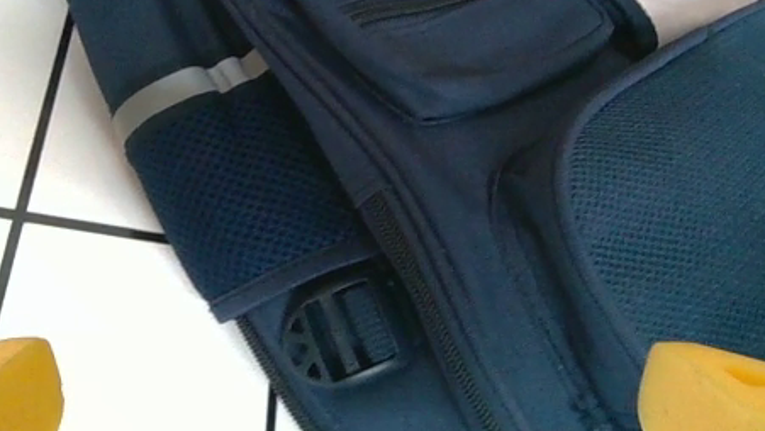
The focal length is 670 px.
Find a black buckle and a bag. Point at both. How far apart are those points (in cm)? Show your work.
Black buckle: pixel (343, 336), depth ≈ 22.2 cm
Bag: pixel (472, 128), depth ≈ 22.7 cm
Difference across the image ≈ 8.2 cm
Depth difference = 22.7 − 22.2 = 0.5 cm
Distance = √(difference across the image² + depth difference²) = √(8.2² + 0.5²) = 8.2 cm
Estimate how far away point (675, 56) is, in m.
0.257
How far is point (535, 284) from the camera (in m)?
0.206
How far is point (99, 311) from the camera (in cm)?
23.5
